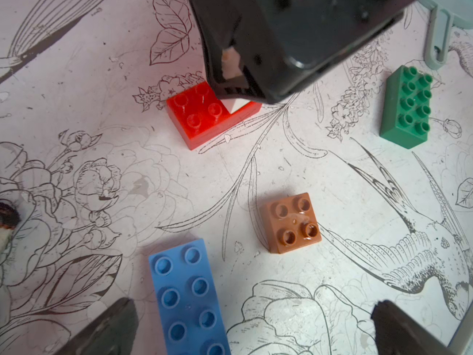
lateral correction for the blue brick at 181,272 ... left
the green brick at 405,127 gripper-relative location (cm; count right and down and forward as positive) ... [13, -3, 14]
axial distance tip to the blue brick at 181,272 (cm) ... 4
